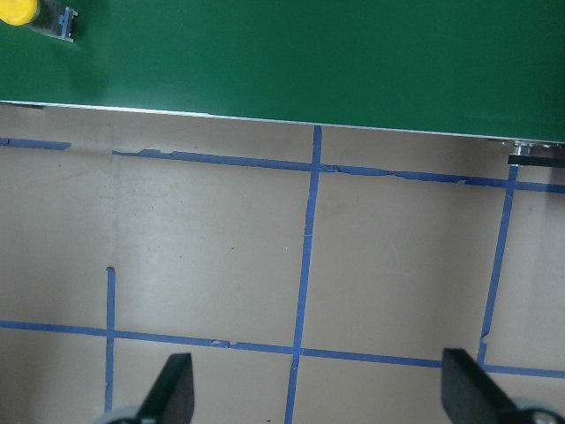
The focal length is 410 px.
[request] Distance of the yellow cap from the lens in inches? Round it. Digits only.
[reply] 14
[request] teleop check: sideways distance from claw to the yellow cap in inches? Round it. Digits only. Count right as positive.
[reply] -10
